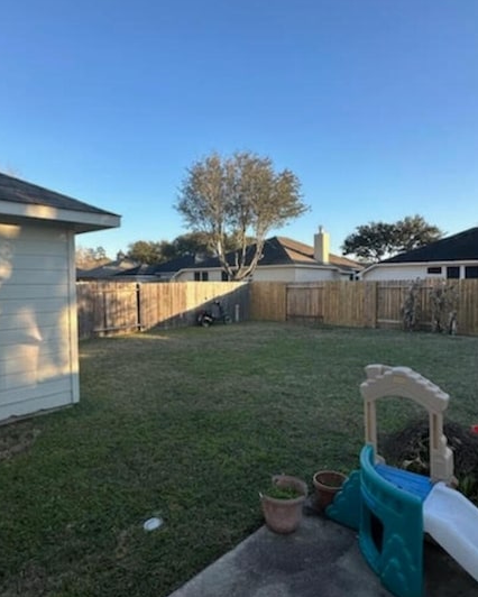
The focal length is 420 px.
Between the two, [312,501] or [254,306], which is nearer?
[312,501]

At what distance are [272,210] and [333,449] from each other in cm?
1924

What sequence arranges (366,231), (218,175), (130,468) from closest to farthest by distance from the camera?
(130,468) < (218,175) < (366,231)

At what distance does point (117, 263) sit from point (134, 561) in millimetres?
38717

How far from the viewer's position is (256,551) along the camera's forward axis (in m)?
2.18

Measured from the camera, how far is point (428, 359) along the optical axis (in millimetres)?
7658

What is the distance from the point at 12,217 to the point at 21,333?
49.5 inches

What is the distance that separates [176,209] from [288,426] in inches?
785

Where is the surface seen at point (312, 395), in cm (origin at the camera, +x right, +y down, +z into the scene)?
(94, 124, 533)

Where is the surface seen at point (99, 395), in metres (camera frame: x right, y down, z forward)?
(-1.85, 1.28, 5.52)

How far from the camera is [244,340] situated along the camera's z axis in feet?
34.6

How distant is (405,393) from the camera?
7.26 ft

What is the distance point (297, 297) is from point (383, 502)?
525 inches

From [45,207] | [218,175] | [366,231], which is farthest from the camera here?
[366,231]

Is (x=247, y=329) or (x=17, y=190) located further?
(x=247, y=329)

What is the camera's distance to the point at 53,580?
2.03m

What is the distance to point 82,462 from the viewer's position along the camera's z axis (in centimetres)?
343

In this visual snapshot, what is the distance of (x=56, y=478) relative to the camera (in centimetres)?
315

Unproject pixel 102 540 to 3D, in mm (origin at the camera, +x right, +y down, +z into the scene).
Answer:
(-773, 1368, 2356)

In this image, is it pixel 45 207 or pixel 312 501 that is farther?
pixel 45 207

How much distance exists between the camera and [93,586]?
6.48 ft

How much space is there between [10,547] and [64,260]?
129 inches

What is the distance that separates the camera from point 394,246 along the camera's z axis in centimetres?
3171
